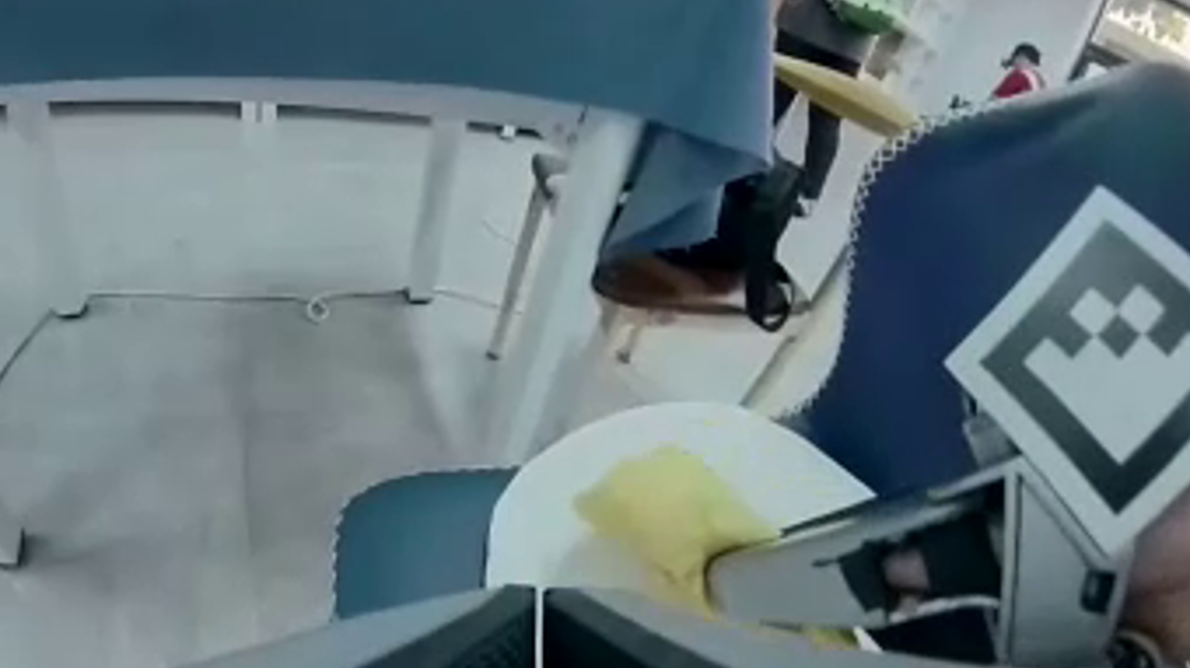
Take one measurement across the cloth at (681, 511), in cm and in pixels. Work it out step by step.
Physical span ≈ 5.0 cm
Opposite edges: (638, 562), (714, 474)
Span in the image = √((714 − 638)² + (562 − 474)²) = 116 px
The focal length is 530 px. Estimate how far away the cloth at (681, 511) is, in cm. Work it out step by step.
Depth = focal length × physical span ÷ span in the image = 530 × 5.0 ÷ 116 = 22.8 cm
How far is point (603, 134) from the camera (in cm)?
46.1
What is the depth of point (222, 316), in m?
0.94
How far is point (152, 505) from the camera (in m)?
0.63
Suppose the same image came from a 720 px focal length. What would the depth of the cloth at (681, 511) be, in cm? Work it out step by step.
Depth = focal length × physical span ÷ span in the image = 720 × 5.0 ÷ 116 = 31.0 cm
